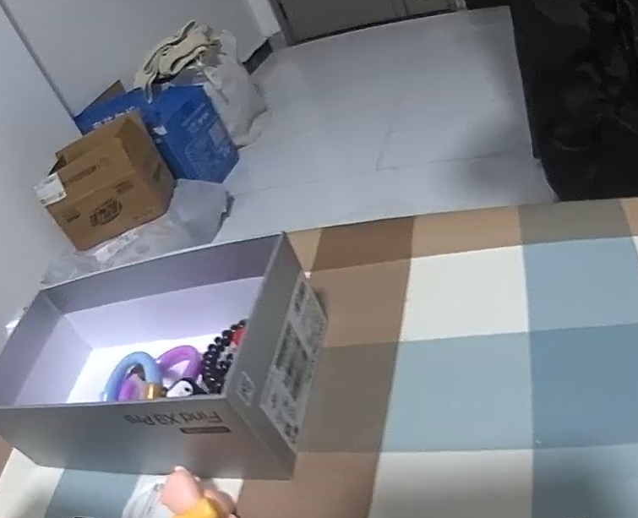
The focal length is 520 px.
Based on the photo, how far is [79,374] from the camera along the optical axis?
32.6 cm

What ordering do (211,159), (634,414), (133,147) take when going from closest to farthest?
(634,414) → (133,147) → (211,159)

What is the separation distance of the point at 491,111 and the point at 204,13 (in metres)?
1.31

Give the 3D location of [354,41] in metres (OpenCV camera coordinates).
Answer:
(0.149, -0.983, 2.196)

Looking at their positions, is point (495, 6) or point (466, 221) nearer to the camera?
point (466, 221)

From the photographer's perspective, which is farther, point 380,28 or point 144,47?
point 380,28

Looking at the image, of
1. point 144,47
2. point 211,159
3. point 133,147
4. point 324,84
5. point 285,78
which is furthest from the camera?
point 285,78

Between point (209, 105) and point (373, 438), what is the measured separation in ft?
4.52

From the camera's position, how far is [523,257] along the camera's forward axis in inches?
10.43

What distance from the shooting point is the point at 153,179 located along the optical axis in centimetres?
116.8

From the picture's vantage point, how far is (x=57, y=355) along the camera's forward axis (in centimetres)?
31.2

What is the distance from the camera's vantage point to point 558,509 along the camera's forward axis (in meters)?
0.16

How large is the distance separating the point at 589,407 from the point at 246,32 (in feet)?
8.06

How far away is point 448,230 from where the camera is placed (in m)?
0.30

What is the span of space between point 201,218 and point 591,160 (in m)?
0.95

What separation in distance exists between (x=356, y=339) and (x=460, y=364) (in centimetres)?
5.9

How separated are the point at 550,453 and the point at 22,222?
1257mm

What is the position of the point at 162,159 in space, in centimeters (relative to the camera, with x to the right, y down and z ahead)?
(-40.6, -27.4, 132.0)

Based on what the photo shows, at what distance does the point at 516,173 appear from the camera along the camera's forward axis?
1.06 m

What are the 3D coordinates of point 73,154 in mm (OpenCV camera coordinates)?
(-607, -288, 1197)

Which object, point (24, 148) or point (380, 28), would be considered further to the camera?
point (380, 28)

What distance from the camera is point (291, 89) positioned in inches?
76.54

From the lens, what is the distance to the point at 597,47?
0.34m
